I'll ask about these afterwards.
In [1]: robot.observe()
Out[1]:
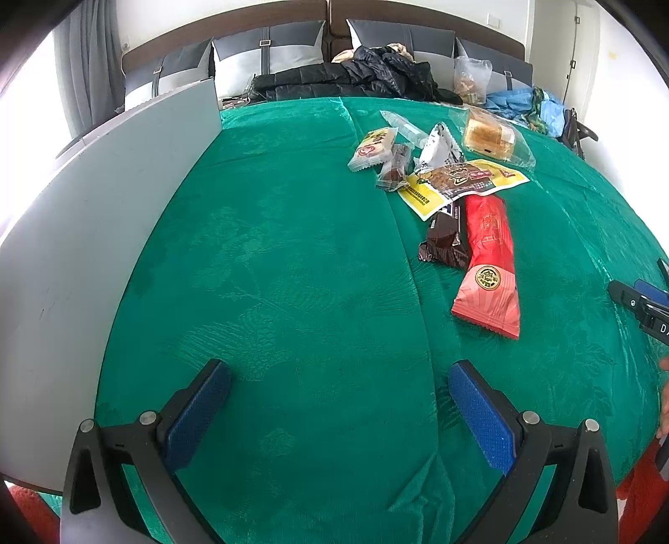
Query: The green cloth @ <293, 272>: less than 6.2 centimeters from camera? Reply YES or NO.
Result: NO
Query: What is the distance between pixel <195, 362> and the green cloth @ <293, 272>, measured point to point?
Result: 7.4 centimeters
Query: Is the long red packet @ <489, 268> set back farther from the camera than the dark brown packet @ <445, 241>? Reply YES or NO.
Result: NO
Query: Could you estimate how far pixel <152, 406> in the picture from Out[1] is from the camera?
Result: 9.5 centimeters
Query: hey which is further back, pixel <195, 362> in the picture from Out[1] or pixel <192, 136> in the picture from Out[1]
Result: pixel <192, 136> in the picture from Out[1]
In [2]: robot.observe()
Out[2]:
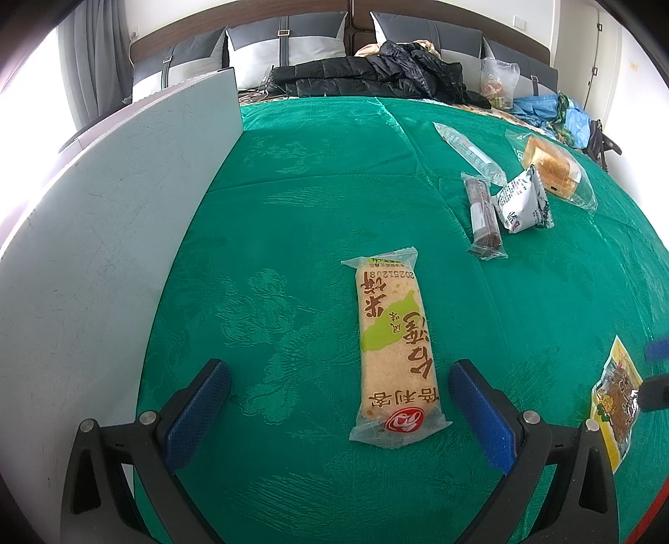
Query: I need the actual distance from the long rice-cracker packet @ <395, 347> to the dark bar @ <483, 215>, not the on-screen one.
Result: 11.8 centimeters
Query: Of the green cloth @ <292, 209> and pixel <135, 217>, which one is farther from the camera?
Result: the green cloth @ <292, 209>
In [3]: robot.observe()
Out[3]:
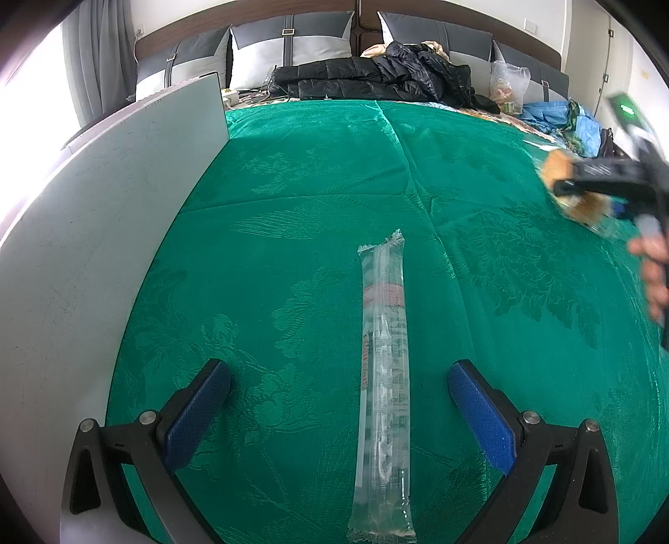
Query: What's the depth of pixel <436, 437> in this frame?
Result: 9.1 centimeters
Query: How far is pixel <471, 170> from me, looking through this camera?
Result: 22.6 centimeters
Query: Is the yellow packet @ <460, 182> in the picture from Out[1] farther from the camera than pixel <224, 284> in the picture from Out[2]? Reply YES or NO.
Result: YES
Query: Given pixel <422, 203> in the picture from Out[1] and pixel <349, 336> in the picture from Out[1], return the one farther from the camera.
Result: pixel <422, 203> in the picture from Out[1]
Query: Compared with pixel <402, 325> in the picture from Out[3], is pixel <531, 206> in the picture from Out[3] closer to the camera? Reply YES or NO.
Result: NO
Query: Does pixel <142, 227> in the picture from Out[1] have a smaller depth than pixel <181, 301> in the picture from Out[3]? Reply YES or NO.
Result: NO
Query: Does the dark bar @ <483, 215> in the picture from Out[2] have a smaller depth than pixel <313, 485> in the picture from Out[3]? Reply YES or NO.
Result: NO
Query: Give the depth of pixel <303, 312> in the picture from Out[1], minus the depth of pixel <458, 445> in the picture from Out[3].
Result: 4.2 centimeters
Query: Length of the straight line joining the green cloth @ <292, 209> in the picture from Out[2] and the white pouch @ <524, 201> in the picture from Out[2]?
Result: 17.8 centimeters
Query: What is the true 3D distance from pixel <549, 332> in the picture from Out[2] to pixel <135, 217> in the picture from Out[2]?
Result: 25.0 centimeters
